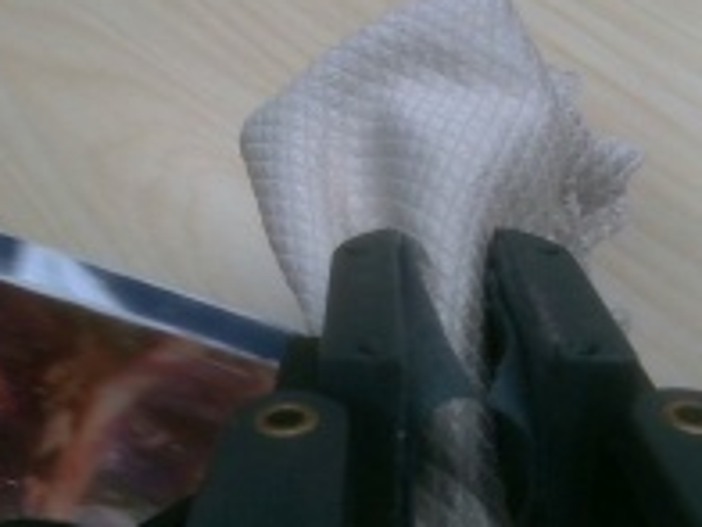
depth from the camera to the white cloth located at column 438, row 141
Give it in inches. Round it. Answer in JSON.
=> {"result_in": 5}
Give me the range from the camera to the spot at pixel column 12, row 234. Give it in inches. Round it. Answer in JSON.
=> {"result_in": 8}
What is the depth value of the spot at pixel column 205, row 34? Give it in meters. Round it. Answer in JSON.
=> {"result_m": 0.23}
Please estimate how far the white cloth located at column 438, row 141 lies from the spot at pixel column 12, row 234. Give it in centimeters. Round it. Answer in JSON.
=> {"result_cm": 13}
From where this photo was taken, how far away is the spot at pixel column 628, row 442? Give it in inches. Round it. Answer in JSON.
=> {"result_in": 3}
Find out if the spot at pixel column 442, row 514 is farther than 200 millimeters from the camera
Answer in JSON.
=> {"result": false}
